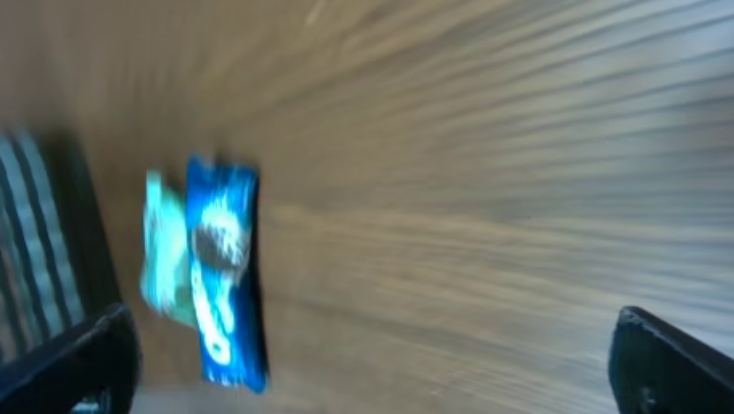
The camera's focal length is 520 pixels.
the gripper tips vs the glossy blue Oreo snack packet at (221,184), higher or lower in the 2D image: lower
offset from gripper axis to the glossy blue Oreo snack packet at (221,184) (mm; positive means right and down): [-111, 113]
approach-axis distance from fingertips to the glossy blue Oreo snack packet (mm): 258
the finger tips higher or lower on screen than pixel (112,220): lower
